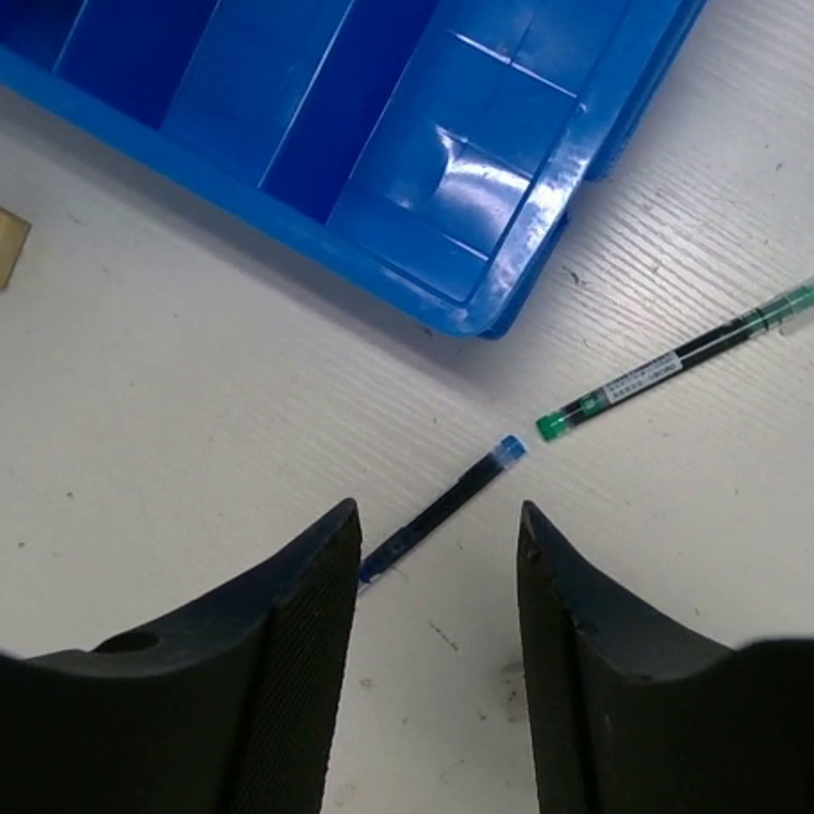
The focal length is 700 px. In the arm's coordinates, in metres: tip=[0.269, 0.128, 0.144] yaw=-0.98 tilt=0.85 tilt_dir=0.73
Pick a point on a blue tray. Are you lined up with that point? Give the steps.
Blue tray: at (413, 141)
Going straight down, the gripper lands at: (500, 467)
Offset right in the image ≈ -0.035 m
Offset up in the image ≈ 0.127 m
Image right, in the arm's axes = (cos(yaw), sin(yaw)) = (cos(-0.98), sin(-0.98)) = (0.557, -0.830)
Image up, in the arm's axes = (-sin(yaw), cos(yaw)) = (0.830, 0.557)
Move = offset right × image right + offset up × image up = -0.035 × (0.557, -0.830) + 0.127 × (0.830, 0.557) = (0.086, 0.100) m
Target = tip + move = (0.269, 0.128) + (0.086, 0.100) = (0.355, 0.228) m
Distance to move = √(0.086² + 0.100²) = 0.132 m
Lined up (within 0.02 m)? 0.132 ≥ 0.02, so no
